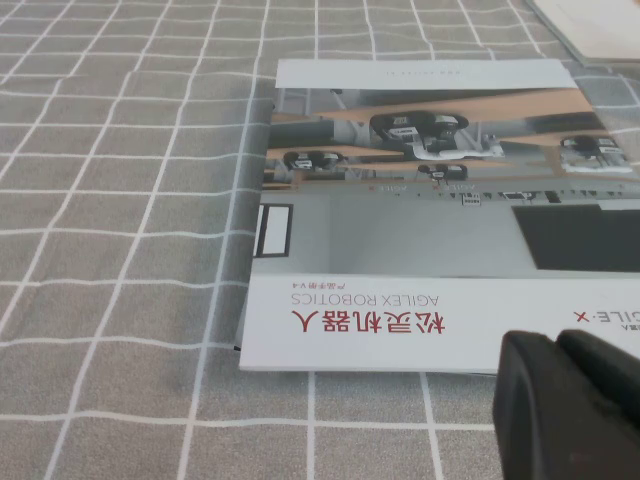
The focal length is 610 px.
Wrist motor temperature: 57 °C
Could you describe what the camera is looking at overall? A printed booklet lies on a grey cloth patterned with a grid of white lines. Its cover has a photo of machinery across the middle and red Chinese lettering on a white band. A dark gripper part pokes in at the lower right, and the corner of a pale object shows at the upper right.
Which of the spot at pixel (285, 160) or the spot at pixel (429, 268) is the shorter distance from the camera? the spot at pixel (429, 268)
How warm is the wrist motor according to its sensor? 57 °C
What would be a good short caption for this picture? Robotics booklet on a grey checked cloth
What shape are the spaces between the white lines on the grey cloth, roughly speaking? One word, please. Square
What's the camera depth reading for the AgileX booklet seen at (429, 220)? [cm] Roughly is fine. around 31cm
